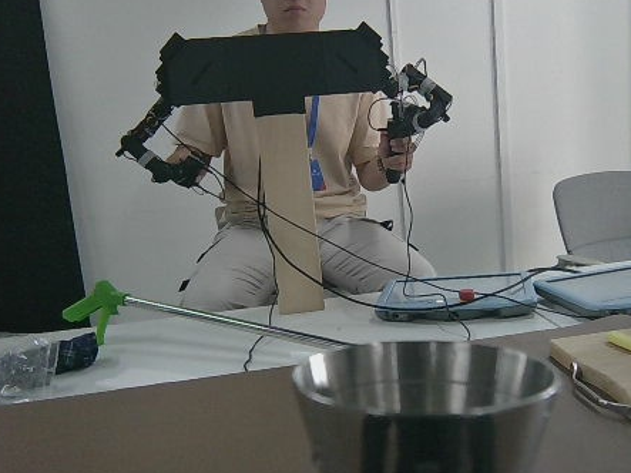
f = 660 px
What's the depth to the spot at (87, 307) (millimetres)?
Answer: About 1280 millimetres
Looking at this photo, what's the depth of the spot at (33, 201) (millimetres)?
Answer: About 2405 millimetres
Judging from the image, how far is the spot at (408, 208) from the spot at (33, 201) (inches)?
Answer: About 54.7 inches
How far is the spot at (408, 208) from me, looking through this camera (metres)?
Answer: About 2.695 metres
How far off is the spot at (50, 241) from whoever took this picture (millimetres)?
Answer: About 2429 millimetres
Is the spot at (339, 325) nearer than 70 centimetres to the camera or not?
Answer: No
